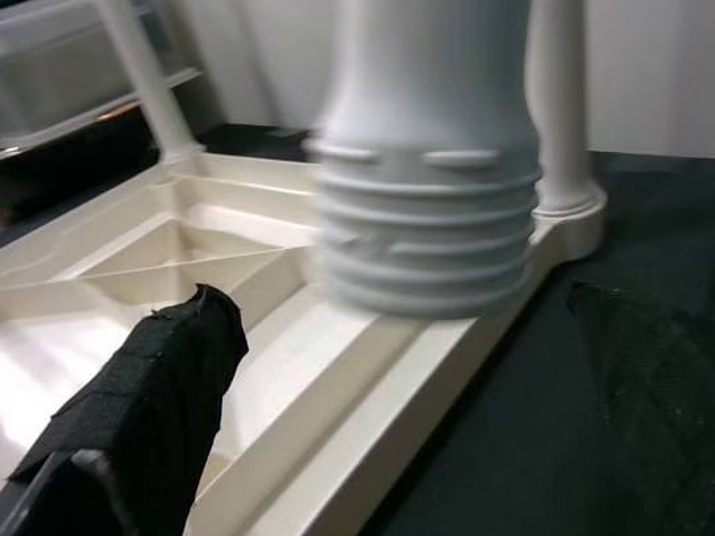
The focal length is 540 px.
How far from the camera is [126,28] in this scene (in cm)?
55.8

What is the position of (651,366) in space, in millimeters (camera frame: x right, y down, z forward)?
(43, 14, 77)

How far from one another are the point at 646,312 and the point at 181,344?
0.070 metres

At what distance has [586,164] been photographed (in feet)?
1.070

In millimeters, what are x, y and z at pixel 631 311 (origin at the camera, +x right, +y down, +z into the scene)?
(43, 7, 83)

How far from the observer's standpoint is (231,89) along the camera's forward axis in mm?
776

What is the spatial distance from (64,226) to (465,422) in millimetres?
459

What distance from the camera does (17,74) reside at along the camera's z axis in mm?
634

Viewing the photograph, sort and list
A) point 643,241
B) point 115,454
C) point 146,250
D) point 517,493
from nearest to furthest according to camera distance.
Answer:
1. point 115,454
2. point 517,493
3. point 643,241
4. point 146,250

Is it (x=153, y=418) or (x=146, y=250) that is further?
(x=146, y=250)

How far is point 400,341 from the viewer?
0.272 meters

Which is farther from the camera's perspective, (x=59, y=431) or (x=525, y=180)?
(x=525, y=180)

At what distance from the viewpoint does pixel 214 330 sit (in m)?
0.092

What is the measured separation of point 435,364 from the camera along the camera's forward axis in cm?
24.4

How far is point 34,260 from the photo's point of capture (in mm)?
499

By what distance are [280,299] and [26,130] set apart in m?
0.508

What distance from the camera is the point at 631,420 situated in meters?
0.080

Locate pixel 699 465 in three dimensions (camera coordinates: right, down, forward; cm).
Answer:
(4.3, 2.5, 6.6)

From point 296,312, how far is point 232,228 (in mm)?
155

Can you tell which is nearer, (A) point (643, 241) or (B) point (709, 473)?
(B) point (709, 473)

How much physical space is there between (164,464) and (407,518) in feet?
0.549

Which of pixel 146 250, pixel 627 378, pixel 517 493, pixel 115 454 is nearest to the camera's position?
pixel 115 454

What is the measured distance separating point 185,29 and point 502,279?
79.5 centimetres
